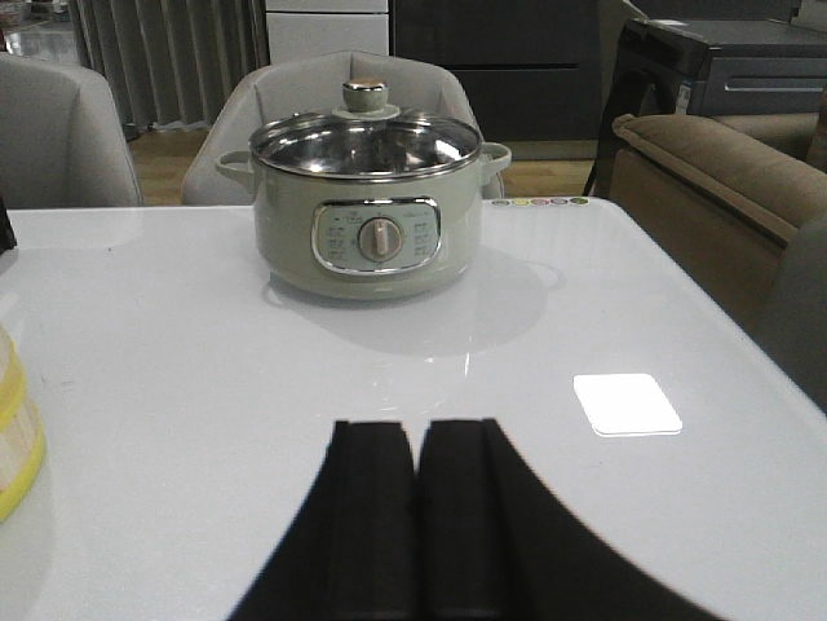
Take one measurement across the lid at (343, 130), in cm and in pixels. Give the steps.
Real size ≈ 23.2 cm
Opposite edges: (259, 130), (476, 130)
Size in pixels = 476 - 259 = 217 px
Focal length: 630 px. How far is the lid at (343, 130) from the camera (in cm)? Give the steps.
Depth = focal length · real size / size in pixels = 630 · 23.2 / 217 = 67.4 cm
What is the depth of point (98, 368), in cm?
55.4
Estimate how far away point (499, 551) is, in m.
0.087
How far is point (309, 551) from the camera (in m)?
0.082
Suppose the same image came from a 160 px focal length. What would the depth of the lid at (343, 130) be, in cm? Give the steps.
Depth = focal length · real size / size in pixels = 160 · 23.2 / 217 = 17.1 cm
